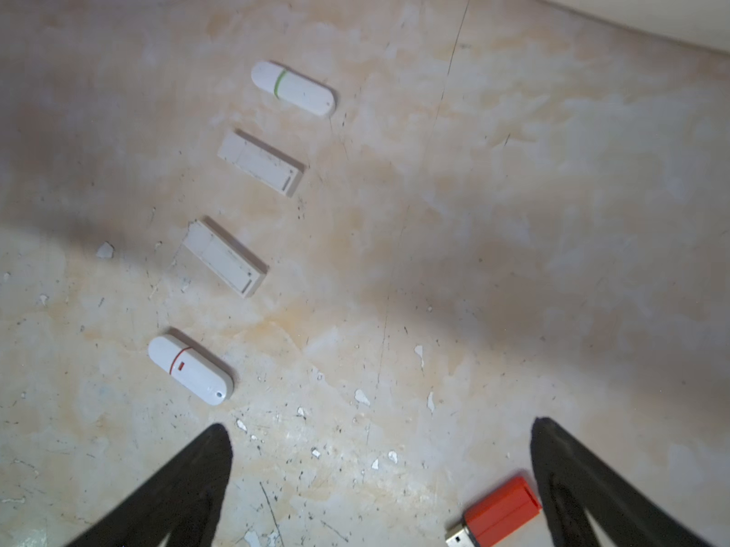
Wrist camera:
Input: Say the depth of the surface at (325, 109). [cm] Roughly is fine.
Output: 20
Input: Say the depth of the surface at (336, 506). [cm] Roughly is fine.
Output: 19
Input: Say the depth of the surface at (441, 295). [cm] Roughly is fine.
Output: 19
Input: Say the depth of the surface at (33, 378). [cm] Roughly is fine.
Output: 23
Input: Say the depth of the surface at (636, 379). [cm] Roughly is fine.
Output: 17
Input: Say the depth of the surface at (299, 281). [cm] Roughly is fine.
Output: 20
